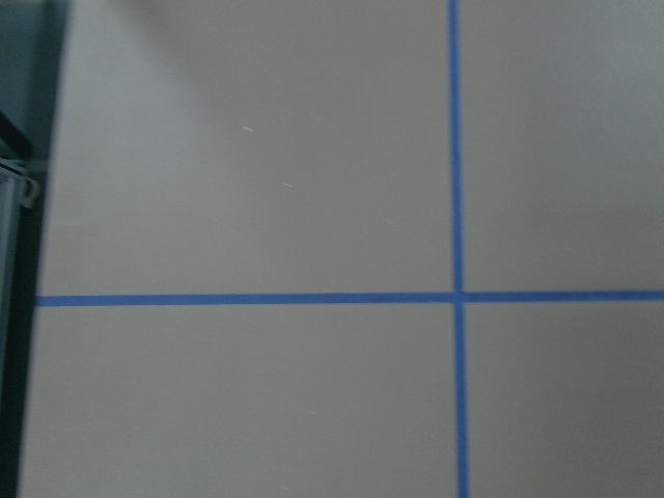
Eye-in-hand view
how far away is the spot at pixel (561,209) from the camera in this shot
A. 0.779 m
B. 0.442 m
B.
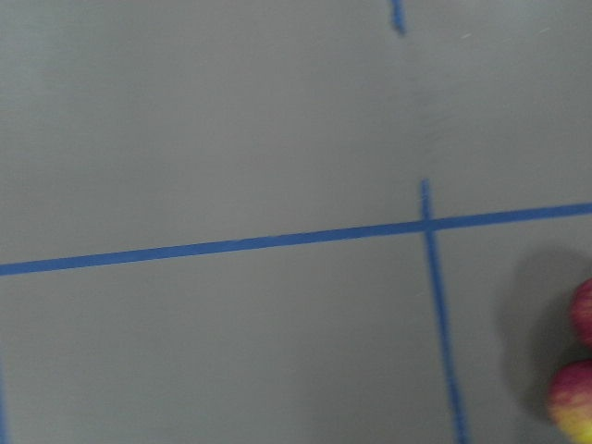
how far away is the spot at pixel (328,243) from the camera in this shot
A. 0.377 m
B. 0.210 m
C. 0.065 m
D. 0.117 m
A.
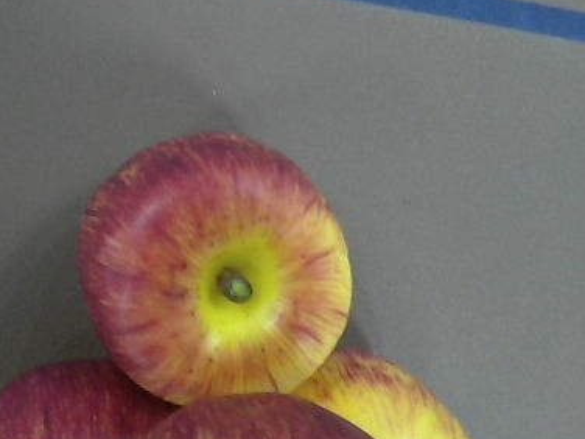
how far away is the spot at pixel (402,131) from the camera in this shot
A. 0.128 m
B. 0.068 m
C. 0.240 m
C.
